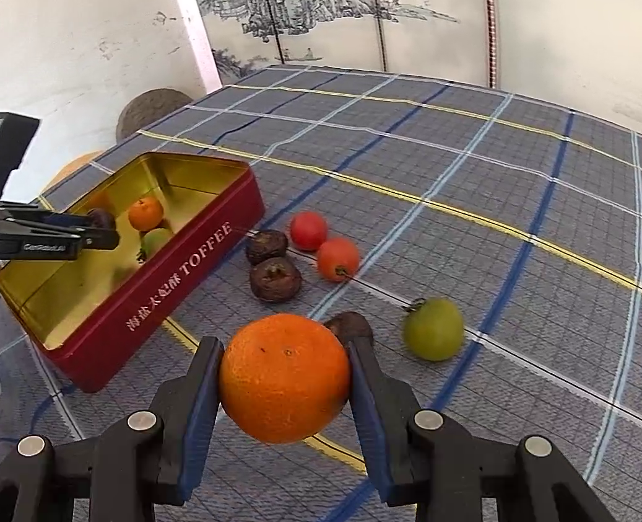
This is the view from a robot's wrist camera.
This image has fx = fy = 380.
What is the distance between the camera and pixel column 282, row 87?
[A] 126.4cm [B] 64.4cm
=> [B]
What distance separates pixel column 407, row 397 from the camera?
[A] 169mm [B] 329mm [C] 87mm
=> [C]
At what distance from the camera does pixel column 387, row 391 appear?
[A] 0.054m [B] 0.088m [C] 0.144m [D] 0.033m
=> [B]
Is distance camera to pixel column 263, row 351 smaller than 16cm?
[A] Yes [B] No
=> [A]
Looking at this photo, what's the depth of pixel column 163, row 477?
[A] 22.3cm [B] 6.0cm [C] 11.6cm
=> [B]
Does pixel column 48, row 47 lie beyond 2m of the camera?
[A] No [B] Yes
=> [A]
